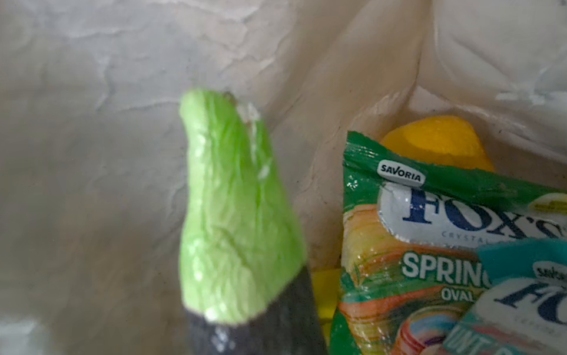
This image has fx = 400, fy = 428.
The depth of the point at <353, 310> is 0.181 meters.
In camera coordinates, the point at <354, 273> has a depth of 0.187 meters.
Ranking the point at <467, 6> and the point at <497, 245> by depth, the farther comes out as the point at <497, 245>.
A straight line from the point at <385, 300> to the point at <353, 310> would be 0.015 meters long.
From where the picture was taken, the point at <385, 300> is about 0.178 meters away.
